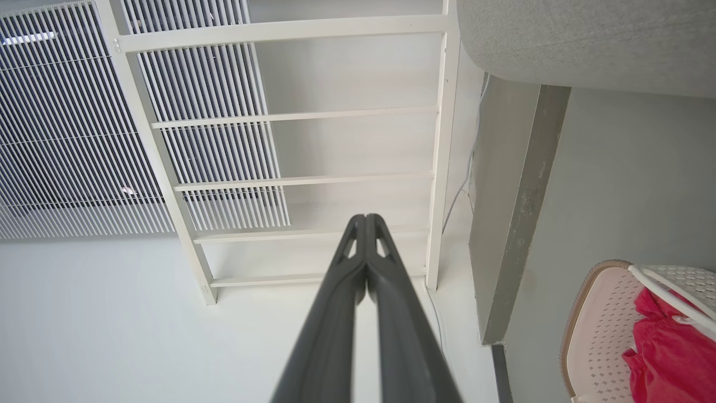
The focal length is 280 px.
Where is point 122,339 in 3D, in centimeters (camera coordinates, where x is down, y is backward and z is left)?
(52.7, -96.4, 89.0)

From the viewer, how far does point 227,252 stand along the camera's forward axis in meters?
1.06

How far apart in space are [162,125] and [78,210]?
2.312 ft

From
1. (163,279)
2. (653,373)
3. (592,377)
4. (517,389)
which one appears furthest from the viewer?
(163,279)

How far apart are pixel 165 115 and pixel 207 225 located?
39.5 cm

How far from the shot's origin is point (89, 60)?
0.78 m

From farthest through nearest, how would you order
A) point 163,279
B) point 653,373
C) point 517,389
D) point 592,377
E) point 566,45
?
point 163,279 > point 517,389 > point 592,377 > point 653,373 > point 566,45

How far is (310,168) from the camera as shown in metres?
1.07

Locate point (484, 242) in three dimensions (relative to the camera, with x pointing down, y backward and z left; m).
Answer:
(0.147, -0.915, -0.413)

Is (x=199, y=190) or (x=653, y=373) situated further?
(x=199, y=190)

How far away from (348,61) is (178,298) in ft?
3.52

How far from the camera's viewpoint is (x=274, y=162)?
34.05 inches

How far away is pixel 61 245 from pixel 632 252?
1861mm

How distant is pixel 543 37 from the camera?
0.23 meters

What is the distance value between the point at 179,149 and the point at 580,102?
3.479 ft

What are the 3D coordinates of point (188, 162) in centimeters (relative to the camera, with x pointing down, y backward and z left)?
(-11.2, -85.4, 54.8)

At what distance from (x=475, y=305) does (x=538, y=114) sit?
702mm

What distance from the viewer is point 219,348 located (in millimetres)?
954

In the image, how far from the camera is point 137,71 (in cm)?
71.1

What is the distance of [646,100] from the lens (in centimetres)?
42.4

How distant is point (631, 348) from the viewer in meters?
0.43

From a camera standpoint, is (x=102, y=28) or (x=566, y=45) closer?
(x=566, y=45)
